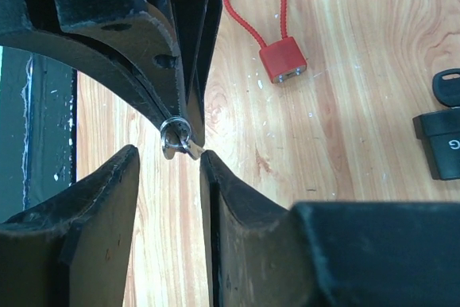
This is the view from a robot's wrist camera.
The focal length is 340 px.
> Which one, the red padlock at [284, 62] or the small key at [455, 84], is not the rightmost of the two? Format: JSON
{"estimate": "the red padlock"}
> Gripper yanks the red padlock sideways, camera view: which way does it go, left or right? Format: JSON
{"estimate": "left"}
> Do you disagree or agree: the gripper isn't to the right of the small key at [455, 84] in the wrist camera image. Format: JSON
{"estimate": "agree"}
